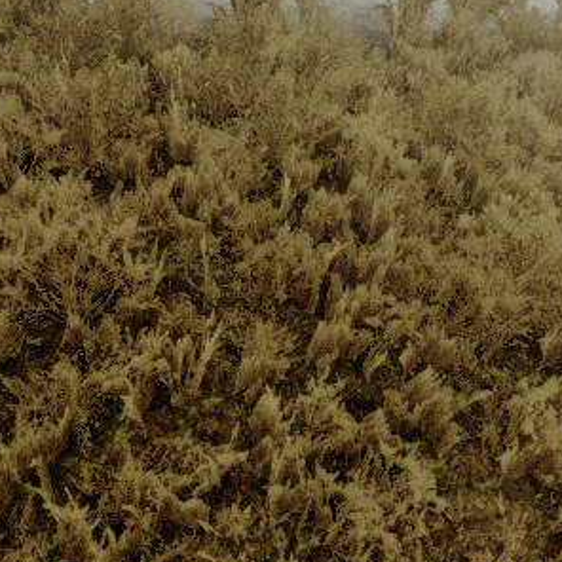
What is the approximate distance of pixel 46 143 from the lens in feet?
12.4

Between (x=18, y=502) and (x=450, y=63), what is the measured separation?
5.53 m

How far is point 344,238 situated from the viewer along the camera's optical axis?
3.87 metres

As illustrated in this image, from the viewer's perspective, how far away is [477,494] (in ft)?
10.3

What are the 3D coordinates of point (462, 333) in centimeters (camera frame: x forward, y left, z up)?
(347, -106, -29)

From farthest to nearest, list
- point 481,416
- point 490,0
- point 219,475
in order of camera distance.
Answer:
1. point 490,0
2. point 481,416
3. point 219,475

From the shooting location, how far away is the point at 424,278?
3.69 m

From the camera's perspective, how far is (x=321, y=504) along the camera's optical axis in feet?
9.23

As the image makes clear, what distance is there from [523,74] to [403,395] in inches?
164

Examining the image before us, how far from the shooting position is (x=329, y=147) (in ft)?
16.0

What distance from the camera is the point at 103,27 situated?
15.3 feet

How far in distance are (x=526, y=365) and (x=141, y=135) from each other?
3105 millimetres

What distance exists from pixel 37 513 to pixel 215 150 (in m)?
2.43

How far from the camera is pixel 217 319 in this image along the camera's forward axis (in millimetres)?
3615

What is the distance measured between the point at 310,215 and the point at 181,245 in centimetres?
89

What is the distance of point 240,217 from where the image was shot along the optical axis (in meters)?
3.77

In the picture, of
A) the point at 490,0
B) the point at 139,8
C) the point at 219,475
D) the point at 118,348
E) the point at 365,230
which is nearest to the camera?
the point at 219,475

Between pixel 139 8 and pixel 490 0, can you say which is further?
pixel 490 0

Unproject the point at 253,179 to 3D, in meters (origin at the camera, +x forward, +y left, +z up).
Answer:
(4.37, 0.19, 0.75)

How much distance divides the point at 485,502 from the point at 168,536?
60.9 inches

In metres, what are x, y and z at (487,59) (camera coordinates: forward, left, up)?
(6.26, -2.26, 2.43)

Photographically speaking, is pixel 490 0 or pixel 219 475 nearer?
pixel 219 475

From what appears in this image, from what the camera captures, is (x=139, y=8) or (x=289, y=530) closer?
(x=289, y=530)
